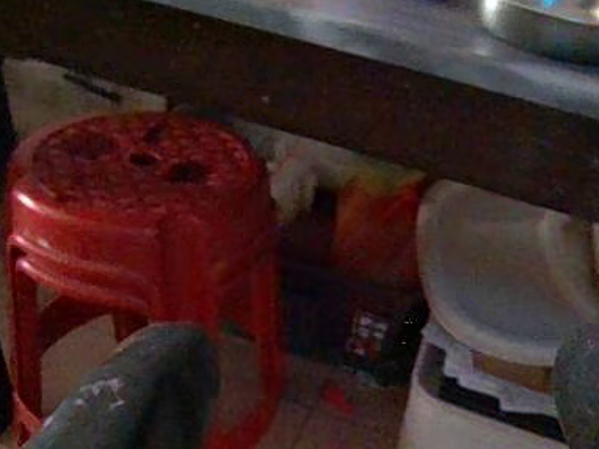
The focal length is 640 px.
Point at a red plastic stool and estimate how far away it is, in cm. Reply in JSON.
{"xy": [138, 231], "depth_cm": 64.7}
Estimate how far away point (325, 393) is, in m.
1.12
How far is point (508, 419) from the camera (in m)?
0.90
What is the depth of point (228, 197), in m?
0.71
